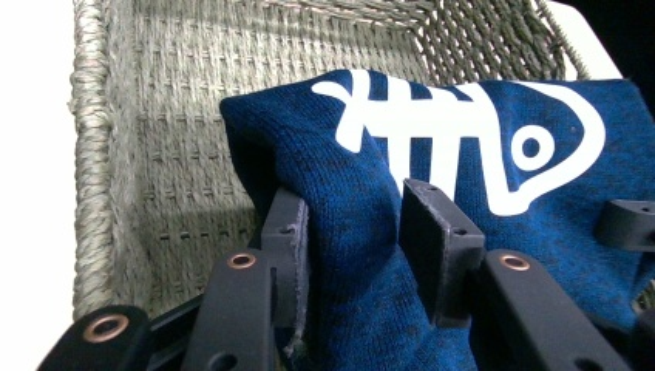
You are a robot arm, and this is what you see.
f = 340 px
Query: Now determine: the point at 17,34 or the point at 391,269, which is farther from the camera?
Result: The point at 17,34.
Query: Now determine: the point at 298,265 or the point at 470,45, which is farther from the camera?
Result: The point at 470,45.
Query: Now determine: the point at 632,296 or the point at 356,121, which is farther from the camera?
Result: The point at 632,296.
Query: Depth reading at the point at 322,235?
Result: 89 millimetres.
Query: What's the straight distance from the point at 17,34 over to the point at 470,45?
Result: 316 millimetres.
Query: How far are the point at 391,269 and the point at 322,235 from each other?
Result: 24 millimetres.
